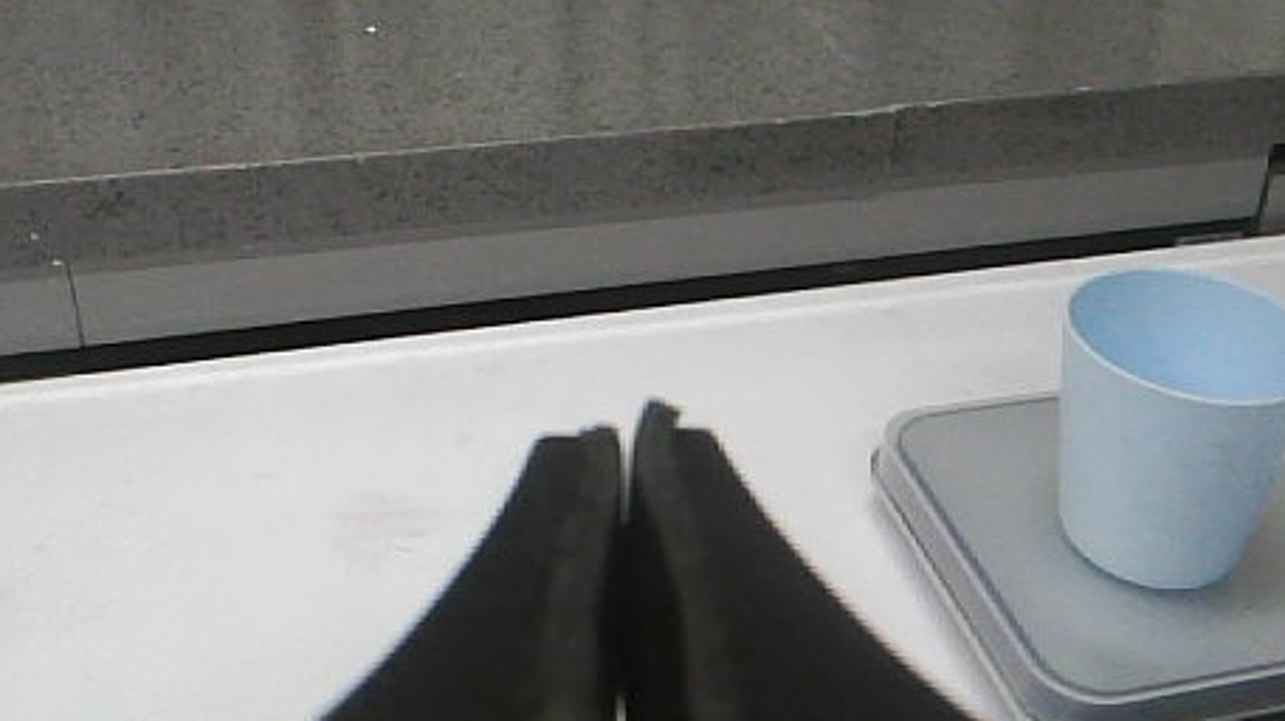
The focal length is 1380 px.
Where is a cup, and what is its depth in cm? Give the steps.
Pixel: (1187, 491)
Edges: (1104, 568), (1219, 281)
Apparent size = sqrt((1219 - 1104)**2 + (568 - 281)**2) = 309 px
Real size ~ 10.0 cm
Depth = focal length * real size / apparent size = 1380 * 10.0 / 309 = 44.7 cm
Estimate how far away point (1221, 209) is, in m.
0.73
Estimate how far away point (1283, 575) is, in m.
0.45
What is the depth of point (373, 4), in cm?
77.3
